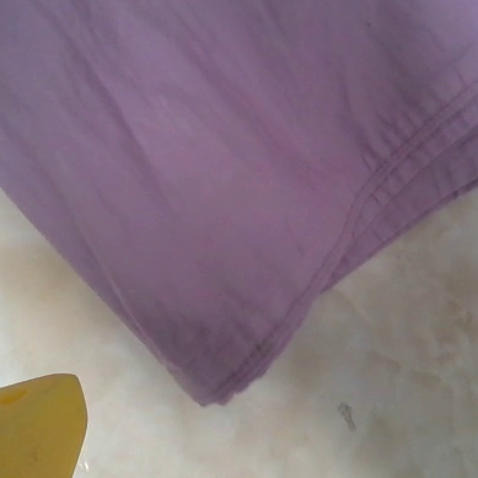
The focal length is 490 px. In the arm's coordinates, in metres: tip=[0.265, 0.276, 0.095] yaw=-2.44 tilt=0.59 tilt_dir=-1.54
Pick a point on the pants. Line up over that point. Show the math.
Pants: at (219, 382)
Spot straight below the gripper: (201, 314)
Offset right in the image ≈ 0.006 m
Offset up in the image ≈ -0.026 m
Image right, in the arm's axes = (cos(yaw), sin(yaw)) = (cos(-2.44), sin(-2.44)) = (-0.764, -0.645)
Image up, in the arm's axes = (-sin(yaw), cos(yaw)) = (0.645, -0.764)
Move = offset right × image right + offset up × image up = 0.006 × (-0.764, -0.645) + (-0.026) × (0.645, -0.764) = (-0.021, 0.016) m
Target = tip + move = (0.265, 0.276) + (-0.021, 0.016) = (0.244, 0.292) m
Length of the move = √((-0.021)² + 0.016²) = 0.026 m
Lined up before moving (within 0.02 m)? 0.026 ≥ 0.02, so no
